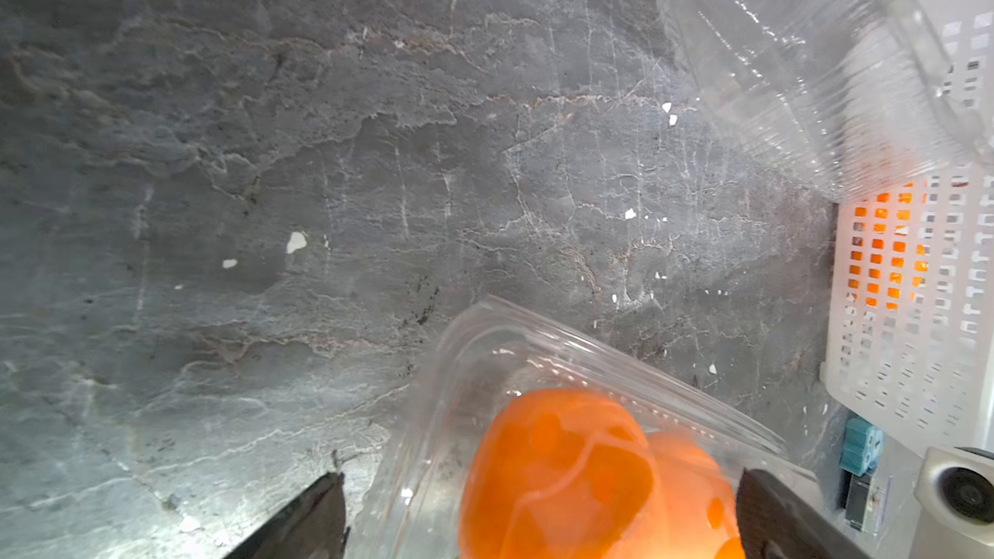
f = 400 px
Is the white perforated basket at pixel <947, 261> closest to the left or right edge of the photo?
right
A puck slides from the white perforated basket at pixel <947, 261> horizontally toward the right border of the image. Will it go over the image's central vertical line?
no
